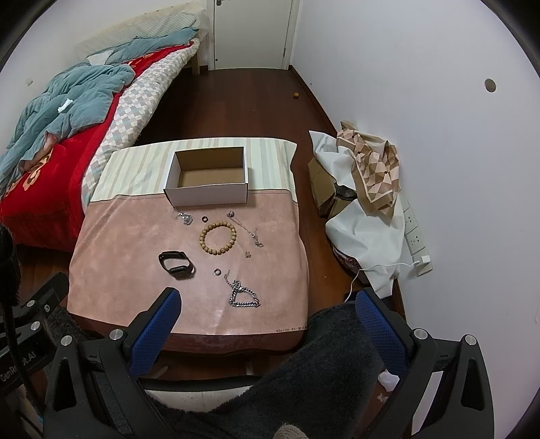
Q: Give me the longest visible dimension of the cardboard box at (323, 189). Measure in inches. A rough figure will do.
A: ~10 in
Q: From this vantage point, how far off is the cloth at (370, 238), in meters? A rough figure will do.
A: ~0.77 m
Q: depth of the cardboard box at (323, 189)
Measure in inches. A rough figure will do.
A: ~36 in
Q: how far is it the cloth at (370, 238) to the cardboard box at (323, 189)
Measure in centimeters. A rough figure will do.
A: ~31 cm
